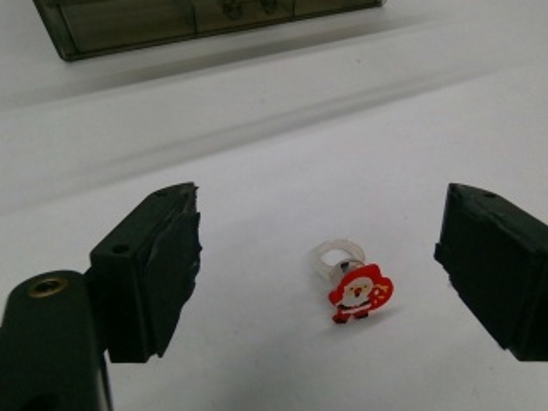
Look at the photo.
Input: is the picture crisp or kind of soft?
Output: a bit soft and grainy
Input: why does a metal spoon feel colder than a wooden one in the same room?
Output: metal conducts heat away from your hand faster than wood does.
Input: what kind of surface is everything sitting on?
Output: a plain white surface
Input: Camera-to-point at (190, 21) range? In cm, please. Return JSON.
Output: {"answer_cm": 24}
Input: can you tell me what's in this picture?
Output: a small clear ring with a red santa decoration lies on a white surface between two dark gripper fingers, with part of a dark translucent container at the top.
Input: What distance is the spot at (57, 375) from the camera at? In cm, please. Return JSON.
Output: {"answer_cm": 5}
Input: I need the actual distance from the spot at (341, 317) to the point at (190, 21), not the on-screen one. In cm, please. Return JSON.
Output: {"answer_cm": 20}
